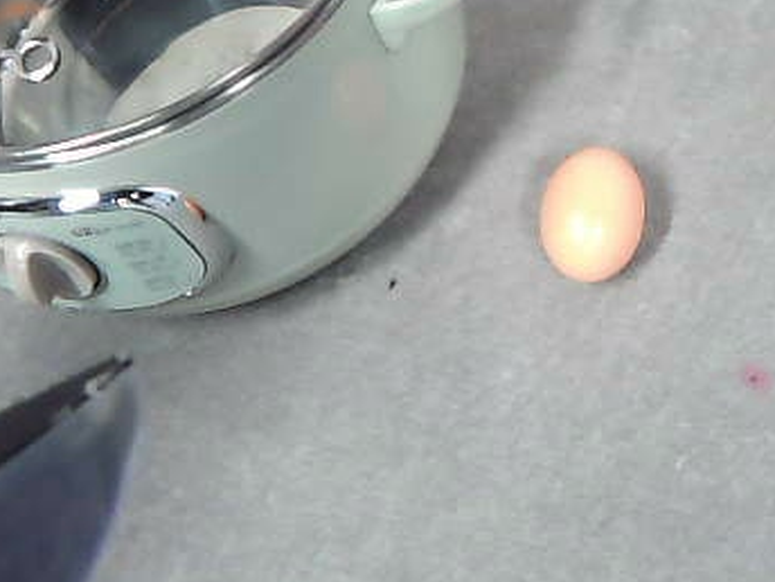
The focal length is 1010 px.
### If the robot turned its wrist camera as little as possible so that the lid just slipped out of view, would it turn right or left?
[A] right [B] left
[A]

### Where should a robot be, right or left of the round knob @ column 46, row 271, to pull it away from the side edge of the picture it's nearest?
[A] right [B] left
[A]

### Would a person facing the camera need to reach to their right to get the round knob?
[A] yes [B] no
[A]

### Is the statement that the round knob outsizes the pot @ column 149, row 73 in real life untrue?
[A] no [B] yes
[B]

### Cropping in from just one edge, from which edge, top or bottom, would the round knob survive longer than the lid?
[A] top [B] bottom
[A]

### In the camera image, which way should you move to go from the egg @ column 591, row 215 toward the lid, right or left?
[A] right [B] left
[B]

